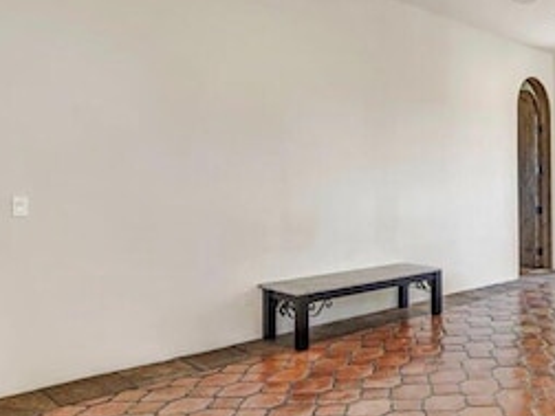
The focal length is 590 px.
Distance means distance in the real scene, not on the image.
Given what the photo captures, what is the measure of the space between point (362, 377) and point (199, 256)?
1474 millimetres

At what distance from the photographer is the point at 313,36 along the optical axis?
194 inches

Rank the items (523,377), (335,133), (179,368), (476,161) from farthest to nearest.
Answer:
(476,161)
(335,133)
(179,368)
(523,377)

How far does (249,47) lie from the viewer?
4625 mm

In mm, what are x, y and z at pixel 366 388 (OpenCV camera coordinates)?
(545, 1051, 3472)

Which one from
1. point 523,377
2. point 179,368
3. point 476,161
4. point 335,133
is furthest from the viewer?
point 476,161

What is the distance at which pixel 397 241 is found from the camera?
18.4 ft

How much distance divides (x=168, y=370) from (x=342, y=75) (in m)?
2.71

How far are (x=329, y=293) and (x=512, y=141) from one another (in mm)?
3534

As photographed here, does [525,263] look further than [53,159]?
Yes

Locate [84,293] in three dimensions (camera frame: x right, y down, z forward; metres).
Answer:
(-1.10, 0.51, 4.03)

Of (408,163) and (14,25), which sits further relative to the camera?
(408,163)

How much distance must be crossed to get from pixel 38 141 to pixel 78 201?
1.34 feet

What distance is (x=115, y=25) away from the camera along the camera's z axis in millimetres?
4081

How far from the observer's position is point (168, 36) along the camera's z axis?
4267mm

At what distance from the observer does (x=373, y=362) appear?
395 centimetres

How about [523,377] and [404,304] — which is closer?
[523,377]

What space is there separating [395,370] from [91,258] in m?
2.01

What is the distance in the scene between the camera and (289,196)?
4852 mm

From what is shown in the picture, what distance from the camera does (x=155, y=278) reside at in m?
4.27

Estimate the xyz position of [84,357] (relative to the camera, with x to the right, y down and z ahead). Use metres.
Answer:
(-1.10, 0.90, 4.04)

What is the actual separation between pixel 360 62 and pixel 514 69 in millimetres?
2542

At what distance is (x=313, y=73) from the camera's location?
4.95 metres
